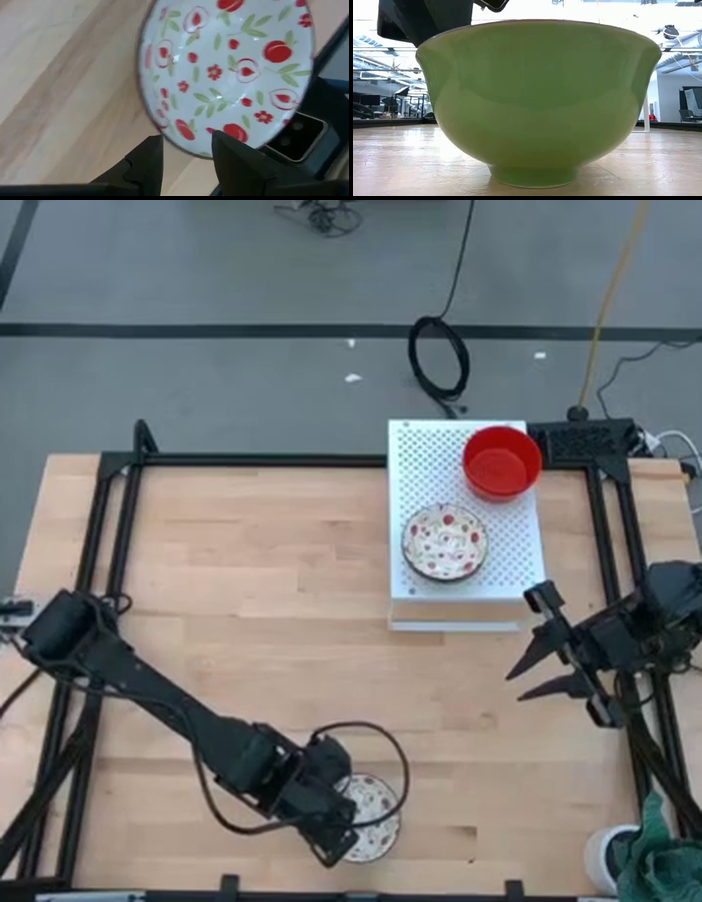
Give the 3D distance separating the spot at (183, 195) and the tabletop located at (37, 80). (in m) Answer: 0.163
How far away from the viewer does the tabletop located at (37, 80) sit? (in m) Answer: 0.139
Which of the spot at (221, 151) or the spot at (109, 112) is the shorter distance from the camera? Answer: spot at (221, 151)
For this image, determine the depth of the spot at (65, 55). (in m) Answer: 0.143
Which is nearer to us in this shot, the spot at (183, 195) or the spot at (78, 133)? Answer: spot at (78, 133)
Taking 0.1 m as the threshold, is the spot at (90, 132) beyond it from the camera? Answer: Yes
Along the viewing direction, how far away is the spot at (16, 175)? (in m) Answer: 0.145
